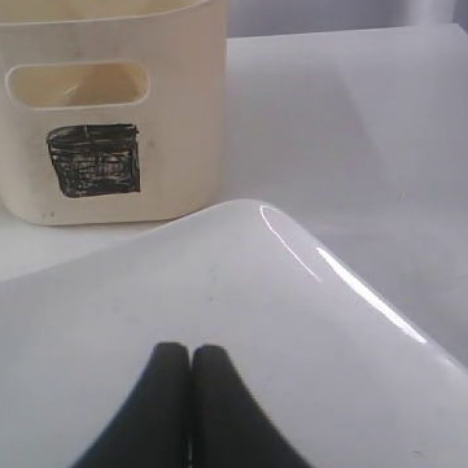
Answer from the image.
What's the along-axis gap between the gripper tips and the large white plate near (332, 361)? Use a full sentence. -> Only counting the approach direction, the large white plate near (332, 361) is forward of the fingertip plane by 173 mm.
Determine if the large white plate near (332, 361) is positioned left of the end effector. (yes/no) -> No.
